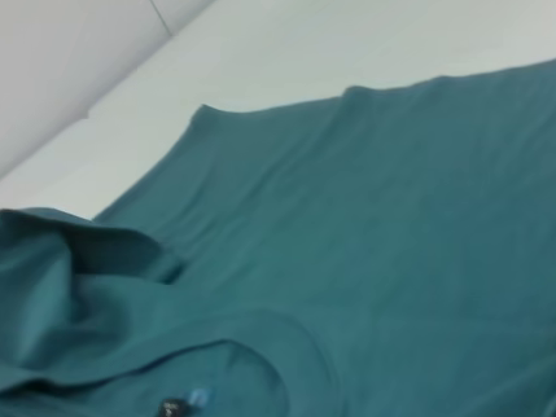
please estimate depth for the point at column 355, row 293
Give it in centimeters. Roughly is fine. I'd estimate 44 centimeters.
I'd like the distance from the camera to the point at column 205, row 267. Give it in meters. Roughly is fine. 0.53 meters or so.
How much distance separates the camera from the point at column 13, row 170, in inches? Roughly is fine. Close to 38 inches.
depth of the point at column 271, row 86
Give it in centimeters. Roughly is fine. It's roughly 77 centimeters from the lens.
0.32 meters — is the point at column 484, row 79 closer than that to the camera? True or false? false
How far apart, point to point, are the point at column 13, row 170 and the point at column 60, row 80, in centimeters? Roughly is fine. Approximately 13 centimeters.
